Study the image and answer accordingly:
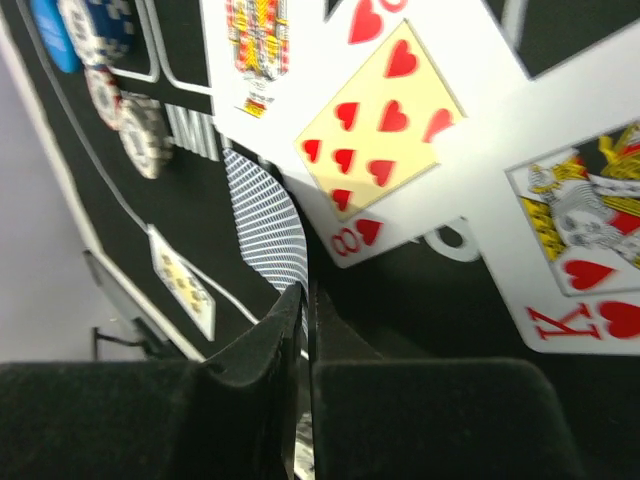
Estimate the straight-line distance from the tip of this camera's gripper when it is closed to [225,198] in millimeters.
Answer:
73

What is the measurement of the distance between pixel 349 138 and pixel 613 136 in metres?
0.066

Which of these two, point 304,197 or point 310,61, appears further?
point 304,197

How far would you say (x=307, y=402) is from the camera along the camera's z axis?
4.4cm

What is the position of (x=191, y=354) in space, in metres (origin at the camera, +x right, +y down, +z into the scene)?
(-0.131, 0.112, 0.390)

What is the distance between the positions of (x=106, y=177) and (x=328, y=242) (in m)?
0.278

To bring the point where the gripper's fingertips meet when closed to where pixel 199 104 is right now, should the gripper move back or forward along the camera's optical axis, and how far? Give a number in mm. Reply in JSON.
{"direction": "forward", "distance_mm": 24}

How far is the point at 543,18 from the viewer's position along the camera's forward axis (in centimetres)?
7.1

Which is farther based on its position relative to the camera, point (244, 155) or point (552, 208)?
point (244, 155)

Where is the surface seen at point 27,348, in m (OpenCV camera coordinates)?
(-0.479, 0.173, 0.629)

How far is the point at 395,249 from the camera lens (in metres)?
0.123

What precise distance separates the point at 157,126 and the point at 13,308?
0.573 meters

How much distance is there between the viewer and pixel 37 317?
624 millimetres

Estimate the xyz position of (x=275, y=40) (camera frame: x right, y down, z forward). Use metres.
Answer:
(-0.015, -0.063, 0.122)

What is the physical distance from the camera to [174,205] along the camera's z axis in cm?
24.8

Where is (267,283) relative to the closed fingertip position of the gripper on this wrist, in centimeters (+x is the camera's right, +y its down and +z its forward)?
(-2.2, 0.1, 5.0)

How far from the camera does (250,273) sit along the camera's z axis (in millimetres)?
208

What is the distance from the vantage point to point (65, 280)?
635 mm

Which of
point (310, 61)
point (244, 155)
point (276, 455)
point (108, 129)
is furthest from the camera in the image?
point (108, 129)

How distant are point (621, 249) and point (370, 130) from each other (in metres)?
0.065

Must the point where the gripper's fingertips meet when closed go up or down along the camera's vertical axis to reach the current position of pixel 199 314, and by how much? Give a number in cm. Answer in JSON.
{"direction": "down", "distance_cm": 3.8}

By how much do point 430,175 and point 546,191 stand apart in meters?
0.028

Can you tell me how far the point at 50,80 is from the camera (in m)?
0.340

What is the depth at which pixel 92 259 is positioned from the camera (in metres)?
0.628

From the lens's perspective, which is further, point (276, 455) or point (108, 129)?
point (108, 129)

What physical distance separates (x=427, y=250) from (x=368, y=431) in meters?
0.089

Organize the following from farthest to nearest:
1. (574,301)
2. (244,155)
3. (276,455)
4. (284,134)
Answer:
(244,155) → (284,134) → (574,301) → (276,455)
